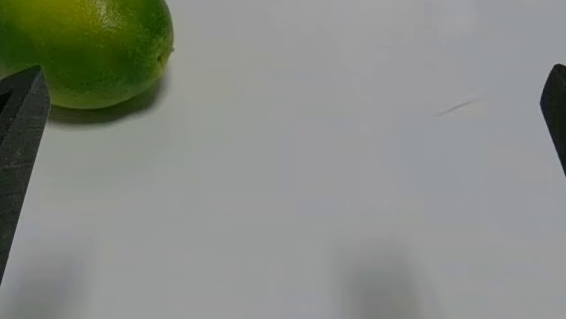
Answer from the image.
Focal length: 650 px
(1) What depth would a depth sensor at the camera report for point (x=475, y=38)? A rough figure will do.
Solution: About 292 millimetres.
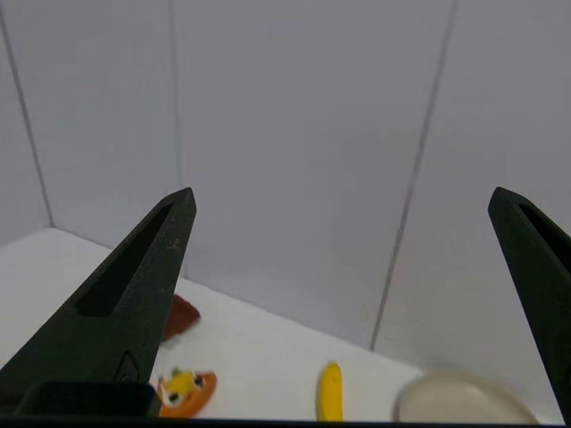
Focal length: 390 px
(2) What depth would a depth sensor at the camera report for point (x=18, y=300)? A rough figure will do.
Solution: About 737 millimetres.
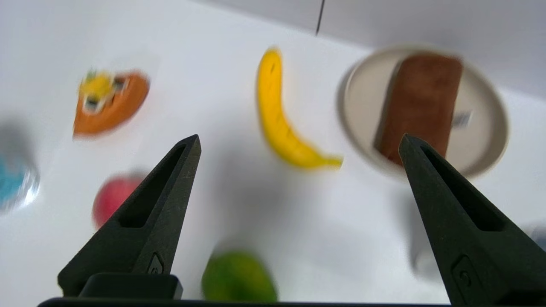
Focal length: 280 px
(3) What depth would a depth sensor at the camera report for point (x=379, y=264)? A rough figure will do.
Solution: About 314 millimetres.
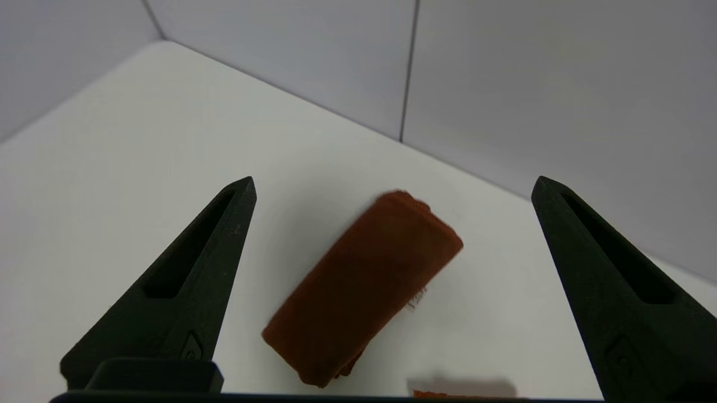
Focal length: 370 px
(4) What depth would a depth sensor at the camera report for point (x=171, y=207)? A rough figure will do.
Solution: About 398 millimetres.
